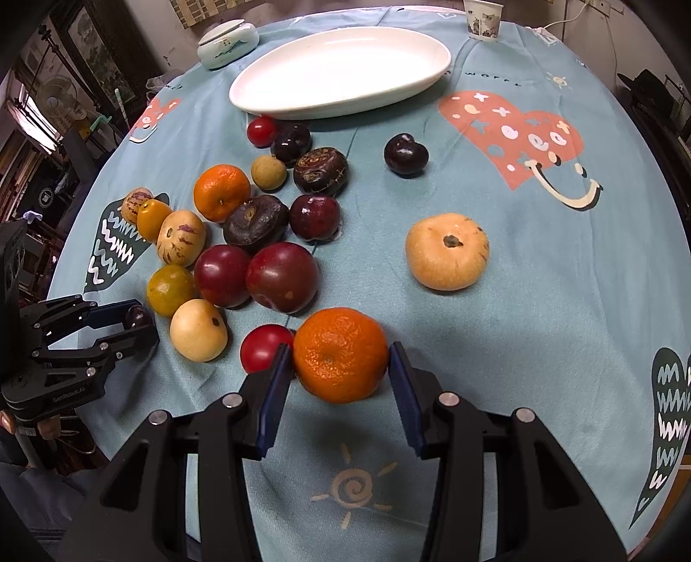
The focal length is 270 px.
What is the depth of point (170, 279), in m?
0.150
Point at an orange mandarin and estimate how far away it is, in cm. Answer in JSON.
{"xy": [340, 355], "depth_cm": 10.5}
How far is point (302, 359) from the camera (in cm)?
10.9
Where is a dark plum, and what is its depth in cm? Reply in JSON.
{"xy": [406, 154], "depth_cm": 16.2}
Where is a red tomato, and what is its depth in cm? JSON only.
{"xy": [264, 348], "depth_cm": 12.8}
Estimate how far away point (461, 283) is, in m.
0.125
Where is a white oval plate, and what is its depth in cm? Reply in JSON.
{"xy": [340, 73], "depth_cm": 24.1}
